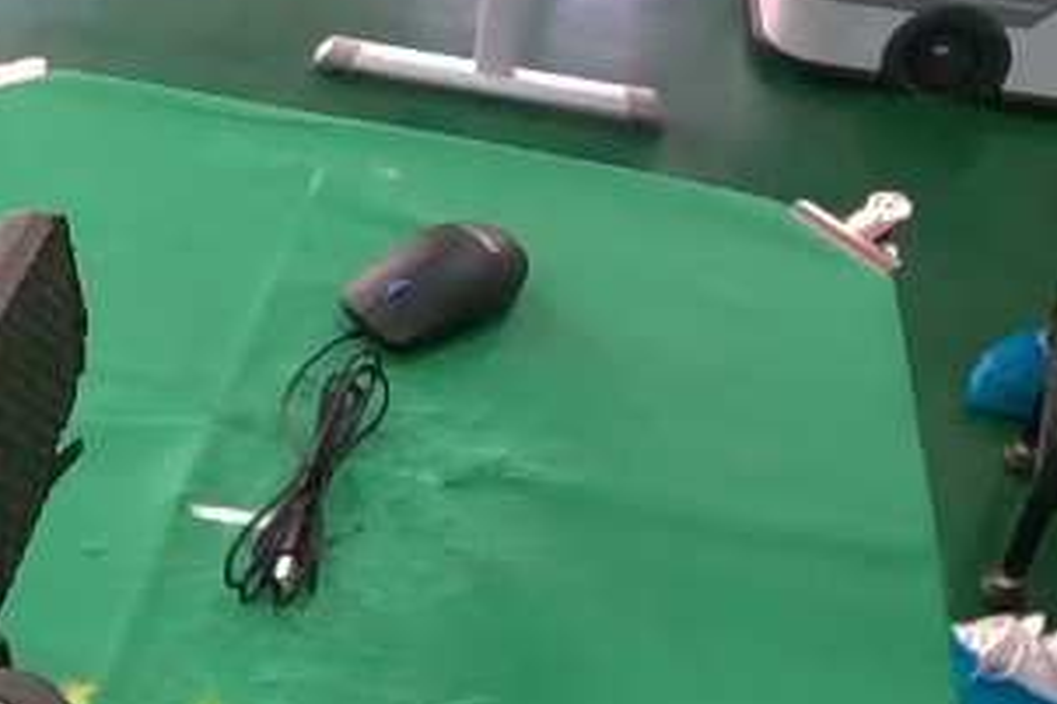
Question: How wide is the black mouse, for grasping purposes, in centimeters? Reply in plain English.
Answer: The black mouse has a width of 5.7 centimetres.

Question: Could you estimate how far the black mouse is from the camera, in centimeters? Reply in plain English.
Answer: Judging by eye, the black mouse is 76.4 centimetres from the camera.

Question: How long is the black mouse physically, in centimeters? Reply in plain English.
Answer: At full length, the black mouse measures close to 9.6 centimetres.

